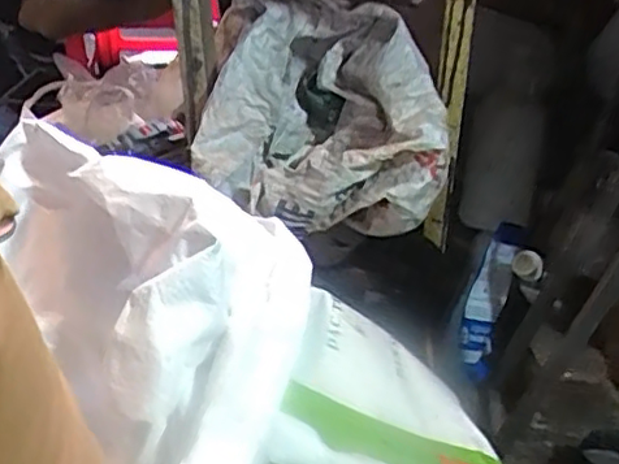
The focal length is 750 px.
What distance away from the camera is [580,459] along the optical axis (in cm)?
86.8

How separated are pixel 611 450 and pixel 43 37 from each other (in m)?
1.013

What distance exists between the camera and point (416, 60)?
747 millimetres

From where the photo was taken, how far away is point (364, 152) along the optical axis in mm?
749

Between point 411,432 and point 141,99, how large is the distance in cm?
68.7

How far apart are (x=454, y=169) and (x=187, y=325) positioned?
51.6 centimetres

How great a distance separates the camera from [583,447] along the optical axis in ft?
2.811

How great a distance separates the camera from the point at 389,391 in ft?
2.234

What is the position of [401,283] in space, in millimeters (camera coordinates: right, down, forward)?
(118, 67, 971)

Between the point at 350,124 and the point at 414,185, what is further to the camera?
the point at 350,124

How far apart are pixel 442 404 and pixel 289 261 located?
30.4 centimetres

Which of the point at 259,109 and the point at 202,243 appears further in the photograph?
the point at 259,109

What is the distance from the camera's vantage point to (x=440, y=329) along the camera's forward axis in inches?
37.01

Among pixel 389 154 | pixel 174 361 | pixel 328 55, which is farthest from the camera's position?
pixel 328 55

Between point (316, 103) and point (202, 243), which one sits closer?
point (202, 243)

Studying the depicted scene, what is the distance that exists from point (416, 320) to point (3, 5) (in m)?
0.831

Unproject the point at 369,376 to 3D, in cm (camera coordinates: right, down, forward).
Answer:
(5.4, 12.9, 67.3)

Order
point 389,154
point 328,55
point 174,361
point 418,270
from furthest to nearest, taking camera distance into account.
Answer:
1. point 418,270
2. point 328,55
3. point 389,154
4. point 174,361

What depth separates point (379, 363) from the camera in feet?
2.240

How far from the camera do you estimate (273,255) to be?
0.477 m

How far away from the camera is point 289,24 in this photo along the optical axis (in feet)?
2.629

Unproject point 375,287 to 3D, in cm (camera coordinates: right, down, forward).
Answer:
(8.5, 7.2, 97.5)

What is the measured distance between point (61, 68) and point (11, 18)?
161 mm
